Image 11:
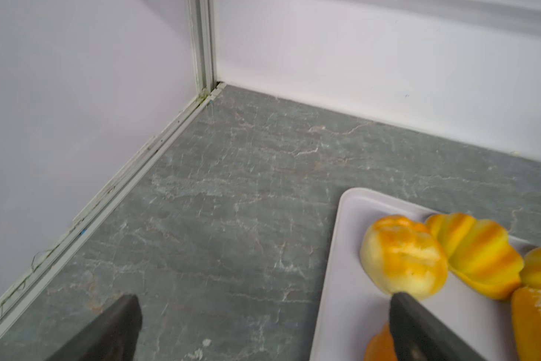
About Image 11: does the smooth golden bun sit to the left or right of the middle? right
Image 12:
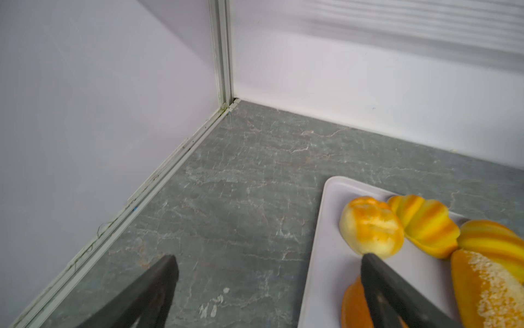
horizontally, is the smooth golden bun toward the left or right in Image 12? right
